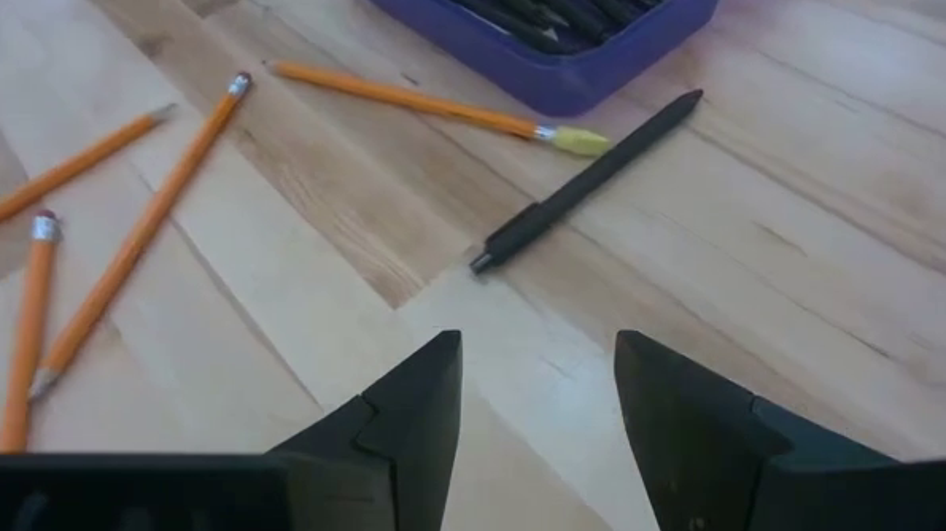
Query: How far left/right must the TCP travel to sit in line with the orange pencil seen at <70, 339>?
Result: Left 7.2 in.
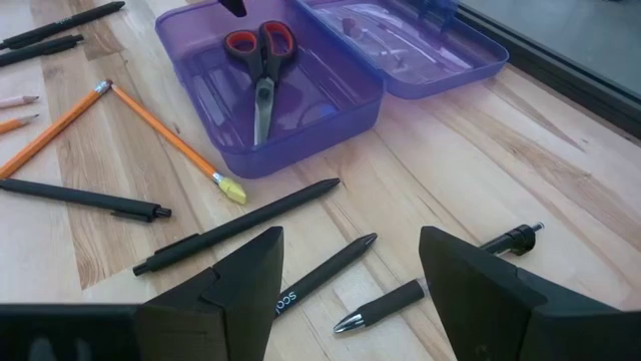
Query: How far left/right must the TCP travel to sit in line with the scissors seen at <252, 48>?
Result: Left 3.3 in.
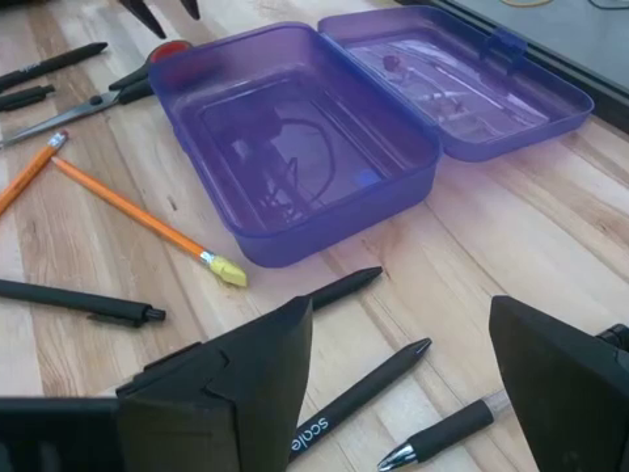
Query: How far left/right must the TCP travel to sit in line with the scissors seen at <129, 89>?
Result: Left 8.4 in.
